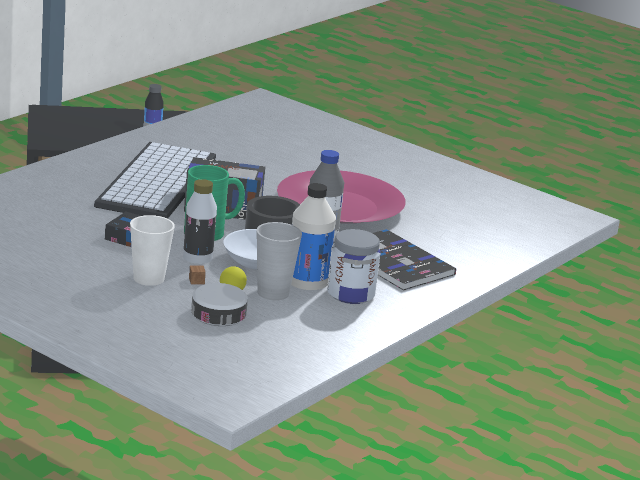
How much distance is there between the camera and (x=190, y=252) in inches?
112.06

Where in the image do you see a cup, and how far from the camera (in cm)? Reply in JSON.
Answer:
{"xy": [276, 258], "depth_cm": 272.0}

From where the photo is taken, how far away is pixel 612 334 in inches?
189.37

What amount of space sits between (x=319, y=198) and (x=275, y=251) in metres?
0.117

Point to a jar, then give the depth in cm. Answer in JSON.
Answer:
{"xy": [354, 266], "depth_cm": 274.1}

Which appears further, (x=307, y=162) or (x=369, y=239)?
(x=307, y=162)

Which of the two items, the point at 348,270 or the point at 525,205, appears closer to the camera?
the point at 348,270

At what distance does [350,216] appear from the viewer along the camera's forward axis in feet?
10.087

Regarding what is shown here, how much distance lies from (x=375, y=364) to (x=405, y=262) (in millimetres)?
309

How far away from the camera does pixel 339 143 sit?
3.396m

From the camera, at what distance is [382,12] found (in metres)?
7.292

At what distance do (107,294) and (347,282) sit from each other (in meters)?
0.374

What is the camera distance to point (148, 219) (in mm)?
2774

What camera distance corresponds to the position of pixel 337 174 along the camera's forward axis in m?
2.902

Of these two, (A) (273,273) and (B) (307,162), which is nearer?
(A) (273,273)

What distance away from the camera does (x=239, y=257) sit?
281.9 cm

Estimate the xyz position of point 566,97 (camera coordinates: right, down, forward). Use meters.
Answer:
(0.920, -0.532, 6.553)

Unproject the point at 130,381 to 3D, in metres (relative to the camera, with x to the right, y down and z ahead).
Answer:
(-0.268, 0.200, 2.486)

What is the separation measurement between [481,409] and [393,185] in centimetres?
127.4
